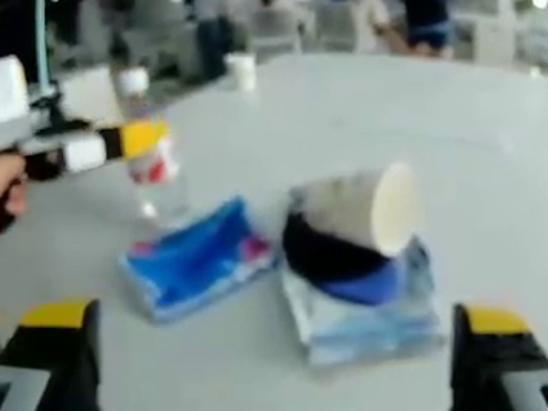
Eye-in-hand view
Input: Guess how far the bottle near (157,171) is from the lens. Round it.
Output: 30 centimeters.
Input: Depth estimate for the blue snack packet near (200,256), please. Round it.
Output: 29 centimeters.
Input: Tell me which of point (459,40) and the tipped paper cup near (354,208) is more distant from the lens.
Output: Point (459,40).
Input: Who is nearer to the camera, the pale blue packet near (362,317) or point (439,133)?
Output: The pale blue packet near (362,317).
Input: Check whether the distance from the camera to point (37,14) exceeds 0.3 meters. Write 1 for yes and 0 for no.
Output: 1
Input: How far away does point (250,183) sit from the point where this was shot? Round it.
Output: 42 centimeters.
